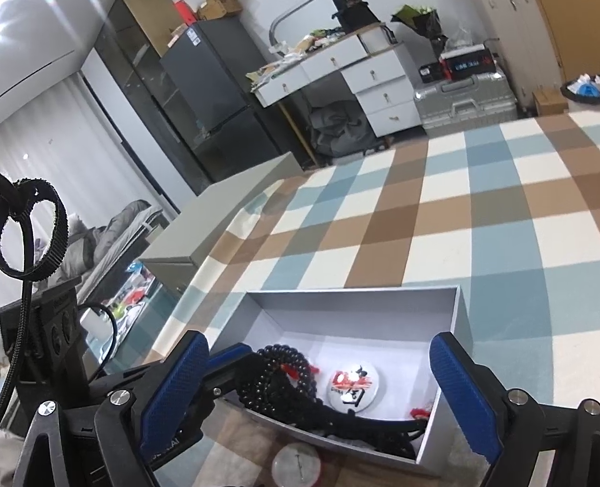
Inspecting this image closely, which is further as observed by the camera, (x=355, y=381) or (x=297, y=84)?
(x=297, y=84)

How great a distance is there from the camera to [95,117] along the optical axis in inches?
101.75

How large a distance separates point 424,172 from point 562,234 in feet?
0.747

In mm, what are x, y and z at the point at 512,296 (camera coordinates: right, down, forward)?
(157, 39, 176)

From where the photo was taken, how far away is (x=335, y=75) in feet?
6.117

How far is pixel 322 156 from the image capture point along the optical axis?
2.081 m

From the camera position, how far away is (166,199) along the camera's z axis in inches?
122.22

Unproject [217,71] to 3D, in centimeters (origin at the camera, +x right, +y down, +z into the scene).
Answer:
(-58.6, -118.1, 173.2)

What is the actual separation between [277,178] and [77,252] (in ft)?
5.428

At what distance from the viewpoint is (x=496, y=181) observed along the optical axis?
11.03 inches

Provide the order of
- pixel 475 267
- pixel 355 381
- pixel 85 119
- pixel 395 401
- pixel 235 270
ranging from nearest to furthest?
pixel 395 401 < pixel 355 381 < pixel 475 267 < pixel 235 270 < pixel 85 119

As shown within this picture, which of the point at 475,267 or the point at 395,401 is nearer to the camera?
the point at 395,401

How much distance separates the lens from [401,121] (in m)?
1.517

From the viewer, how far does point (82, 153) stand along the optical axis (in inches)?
98.29

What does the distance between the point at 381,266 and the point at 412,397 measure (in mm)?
145

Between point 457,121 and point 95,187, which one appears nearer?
point 457,121

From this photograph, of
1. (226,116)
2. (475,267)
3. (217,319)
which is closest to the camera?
(475,267)

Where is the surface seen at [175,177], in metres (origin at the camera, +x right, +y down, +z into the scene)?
(-1.297, -0.688, 2.830)

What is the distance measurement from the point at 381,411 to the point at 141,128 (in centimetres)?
312.2

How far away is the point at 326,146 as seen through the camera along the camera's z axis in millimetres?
1996

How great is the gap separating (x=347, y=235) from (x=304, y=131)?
1897mm

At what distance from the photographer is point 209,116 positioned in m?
2.042

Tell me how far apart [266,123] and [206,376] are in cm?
200.8
